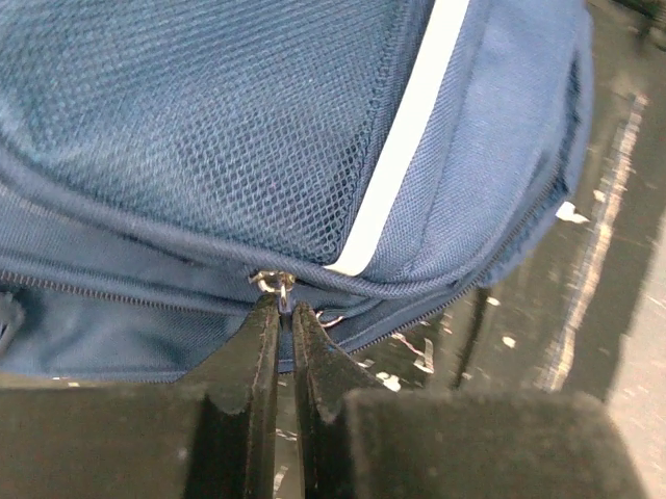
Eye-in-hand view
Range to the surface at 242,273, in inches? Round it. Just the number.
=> 5
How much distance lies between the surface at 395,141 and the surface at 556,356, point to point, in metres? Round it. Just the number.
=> 0.25
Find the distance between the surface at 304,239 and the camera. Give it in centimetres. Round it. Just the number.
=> 11
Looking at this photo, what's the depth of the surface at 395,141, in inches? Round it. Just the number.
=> 5
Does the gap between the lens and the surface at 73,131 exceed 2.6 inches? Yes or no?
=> Yes
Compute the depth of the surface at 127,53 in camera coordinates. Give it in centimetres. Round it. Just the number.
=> 10
